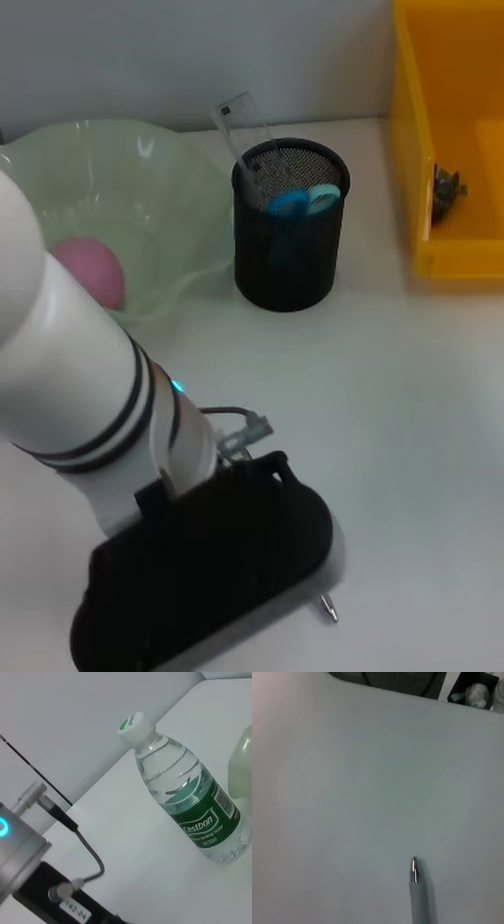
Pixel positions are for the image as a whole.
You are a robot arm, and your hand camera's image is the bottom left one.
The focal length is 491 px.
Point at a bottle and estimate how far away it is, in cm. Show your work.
Pixel: (187, 792)
Endpoints: (124, 721), (242, 852)
Size in pixels = √((242 − 124)² + (852 − 721)²) = 176 px
True size ≈ 18.1 cm
Depth = focal length × true size / size in pixels = 491 × 18.1 / 176 = 50.5 cm
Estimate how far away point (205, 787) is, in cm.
47.5
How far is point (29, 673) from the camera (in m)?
0.854
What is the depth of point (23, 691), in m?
0.859
